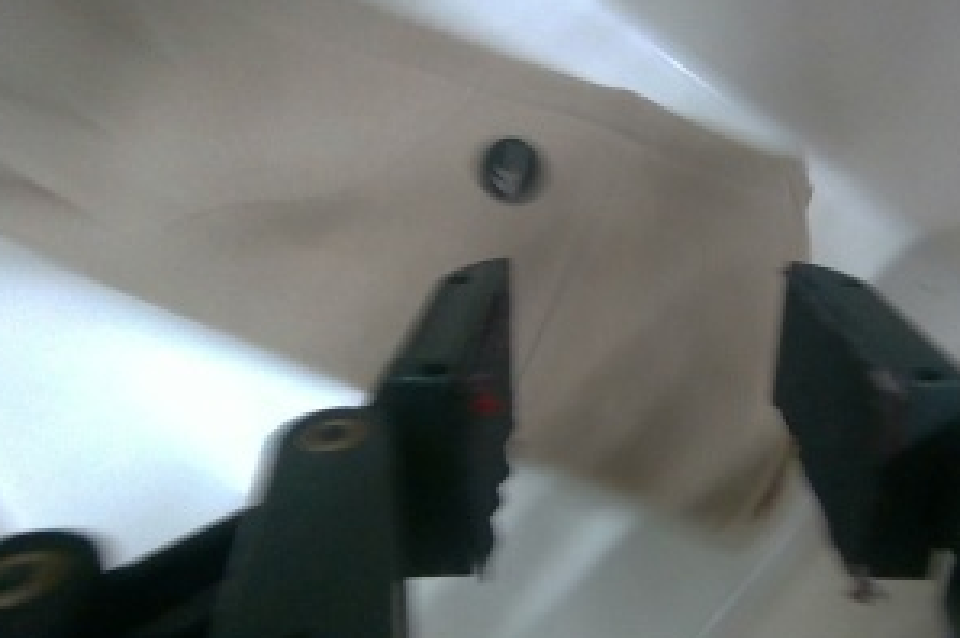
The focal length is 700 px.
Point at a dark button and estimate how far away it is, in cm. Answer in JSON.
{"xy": [507, 165], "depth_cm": 18.4}
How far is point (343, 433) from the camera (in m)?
0.071
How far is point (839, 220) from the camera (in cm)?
18.2
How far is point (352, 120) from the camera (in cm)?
18.8
